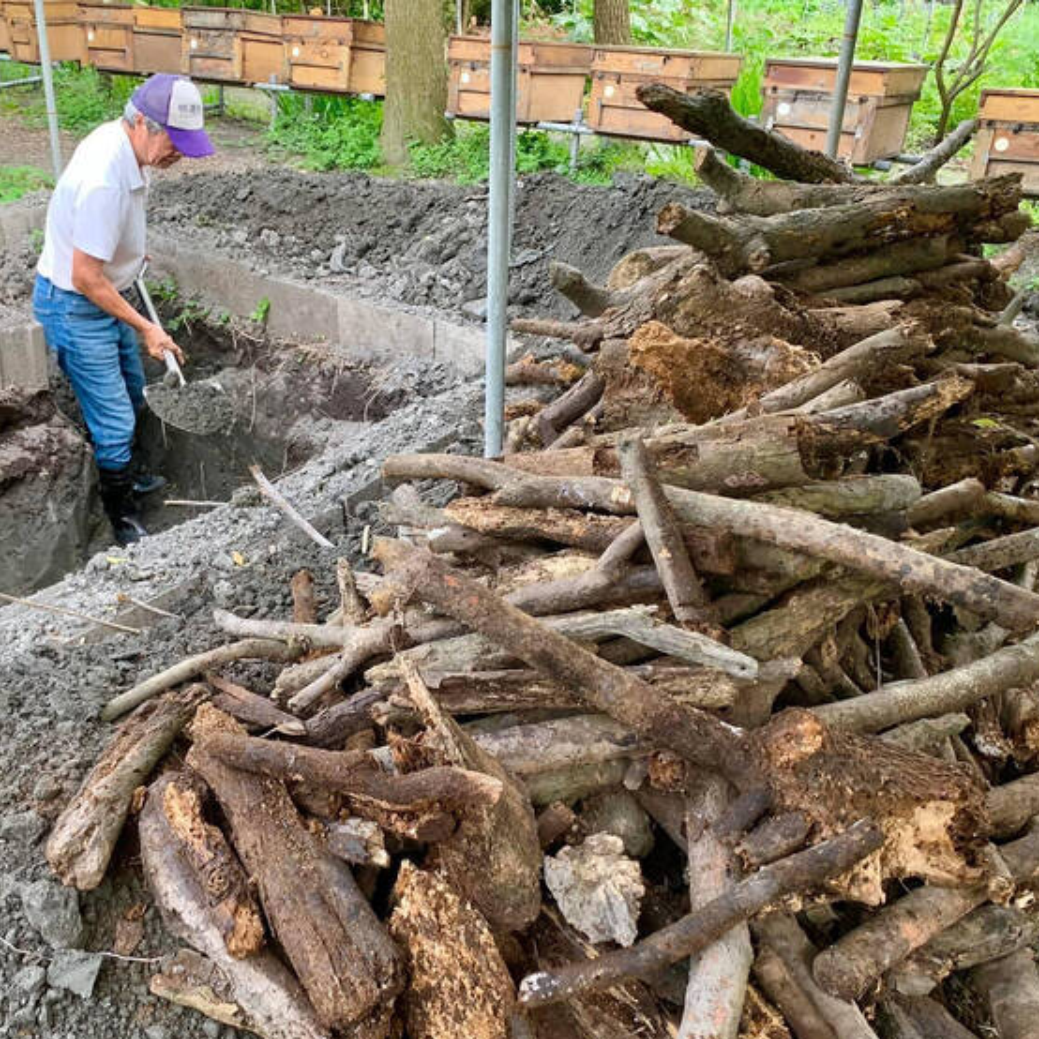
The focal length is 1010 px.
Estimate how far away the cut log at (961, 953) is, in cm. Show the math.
Endpoints: (889, 984), (1029, 916)
Real size ~ 31.1 cm
Apparent size = sqrt((1029 - 889)**2 + (984 - 916)**2) = 156 px
Distance = focal length * real size / apparent size = 1010 * 31.1 / 156 = 201.4 cm
